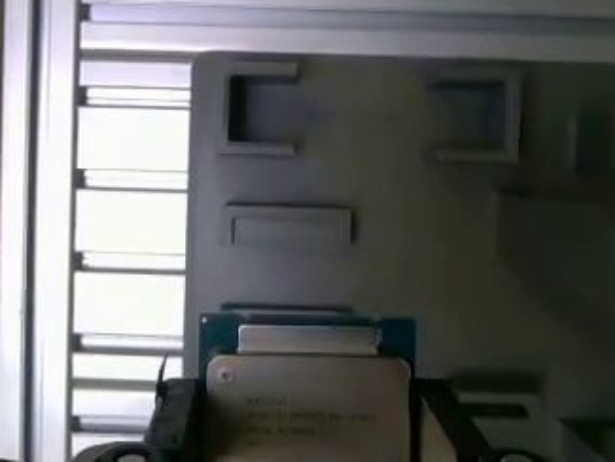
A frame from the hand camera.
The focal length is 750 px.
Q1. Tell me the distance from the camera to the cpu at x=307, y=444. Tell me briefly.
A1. Looks like 0.158 m.

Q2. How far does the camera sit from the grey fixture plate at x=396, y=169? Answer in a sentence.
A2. I'd estimate 0.352 m.

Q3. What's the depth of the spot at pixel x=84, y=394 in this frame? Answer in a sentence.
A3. The camera is 0.361 m from the spot at pixel x=84, y=394.

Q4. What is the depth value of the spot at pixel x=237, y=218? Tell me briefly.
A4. 0.339 m, roughly.

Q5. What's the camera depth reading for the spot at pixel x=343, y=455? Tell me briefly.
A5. 0.159 m.

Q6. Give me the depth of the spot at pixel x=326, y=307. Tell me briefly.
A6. About 0.356 m from the camera.

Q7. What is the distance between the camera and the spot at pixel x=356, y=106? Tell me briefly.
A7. Roughly 0.348 m.

